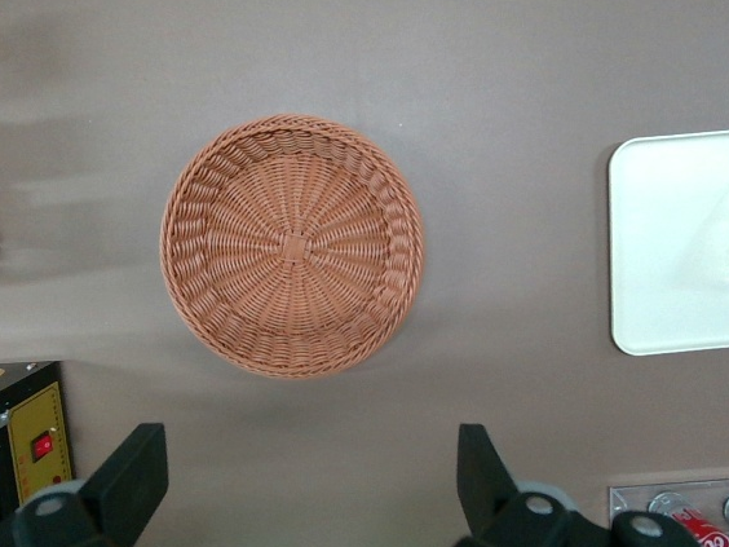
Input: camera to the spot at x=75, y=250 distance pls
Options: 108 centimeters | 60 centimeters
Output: 60 centimeters
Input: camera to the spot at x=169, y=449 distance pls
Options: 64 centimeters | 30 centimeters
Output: 64 centimeters
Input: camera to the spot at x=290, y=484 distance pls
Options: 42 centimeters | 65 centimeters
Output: 65 centimeters
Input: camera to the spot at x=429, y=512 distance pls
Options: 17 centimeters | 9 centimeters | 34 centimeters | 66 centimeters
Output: 66 centimeters
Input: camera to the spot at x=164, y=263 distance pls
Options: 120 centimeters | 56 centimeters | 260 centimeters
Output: 56 centimeters
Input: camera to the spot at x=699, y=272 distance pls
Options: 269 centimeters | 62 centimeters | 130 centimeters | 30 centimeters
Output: 62 centimeters
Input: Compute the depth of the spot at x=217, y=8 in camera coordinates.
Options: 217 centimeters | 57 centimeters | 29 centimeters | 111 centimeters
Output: 57 centimeters
